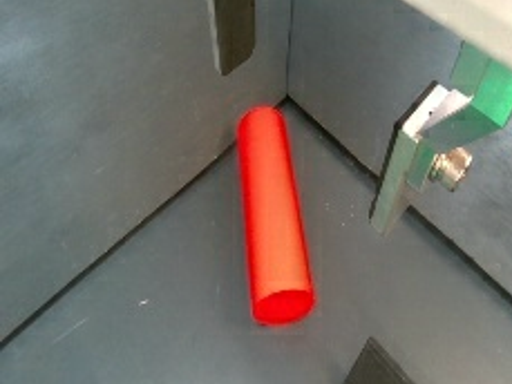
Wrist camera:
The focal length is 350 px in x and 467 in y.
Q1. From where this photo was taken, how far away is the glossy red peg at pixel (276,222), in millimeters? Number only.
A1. 284

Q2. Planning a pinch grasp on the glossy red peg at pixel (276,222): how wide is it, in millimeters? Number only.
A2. 47

